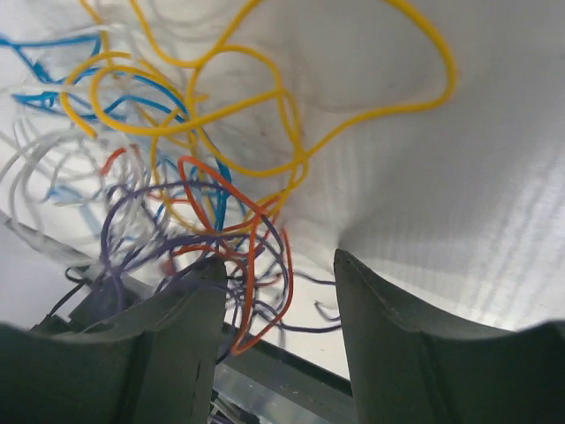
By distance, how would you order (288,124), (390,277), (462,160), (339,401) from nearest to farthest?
(462,160), (288,124), (390,277), (339,401)

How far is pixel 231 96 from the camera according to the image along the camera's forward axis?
0.396 ft

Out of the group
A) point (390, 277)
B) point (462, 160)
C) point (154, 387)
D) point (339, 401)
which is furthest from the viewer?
point (339, 401)

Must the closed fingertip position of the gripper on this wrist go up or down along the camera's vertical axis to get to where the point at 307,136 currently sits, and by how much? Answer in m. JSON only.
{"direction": "up", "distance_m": 0.044}

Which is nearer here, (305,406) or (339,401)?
(339,401)

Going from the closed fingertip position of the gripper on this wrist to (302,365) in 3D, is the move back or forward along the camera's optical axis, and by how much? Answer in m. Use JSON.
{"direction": "forward", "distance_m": 0.164}

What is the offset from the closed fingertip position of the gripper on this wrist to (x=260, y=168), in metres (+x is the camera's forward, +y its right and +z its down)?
(-0.010, -0.007, -0.037)

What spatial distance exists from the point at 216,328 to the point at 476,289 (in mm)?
97

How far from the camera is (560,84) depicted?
7.1 centimetres

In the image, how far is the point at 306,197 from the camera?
13.9 cm

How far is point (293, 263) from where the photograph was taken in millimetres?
182

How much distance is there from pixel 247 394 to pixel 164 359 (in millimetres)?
570

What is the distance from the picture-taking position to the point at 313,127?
4.40 inches

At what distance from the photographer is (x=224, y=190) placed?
6.18 inches

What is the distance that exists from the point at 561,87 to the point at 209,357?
4.62 inches

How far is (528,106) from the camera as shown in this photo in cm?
7.6

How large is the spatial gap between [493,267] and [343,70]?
0.082 metres

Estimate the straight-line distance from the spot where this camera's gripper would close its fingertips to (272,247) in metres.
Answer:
0.027

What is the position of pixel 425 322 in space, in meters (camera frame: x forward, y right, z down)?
(0.072, 0.031, 0.023)

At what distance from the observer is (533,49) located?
70 millimetres

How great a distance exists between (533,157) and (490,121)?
0.046 ft

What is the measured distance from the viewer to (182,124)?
0.445ft

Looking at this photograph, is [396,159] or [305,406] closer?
[396,159]

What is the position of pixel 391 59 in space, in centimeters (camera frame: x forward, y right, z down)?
(8.5, 2.8, -3.9)

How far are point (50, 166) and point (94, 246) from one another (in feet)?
0.477

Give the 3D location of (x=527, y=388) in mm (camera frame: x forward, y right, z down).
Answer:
(38, 27, 19)

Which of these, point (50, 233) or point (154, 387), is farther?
point (50, 233)
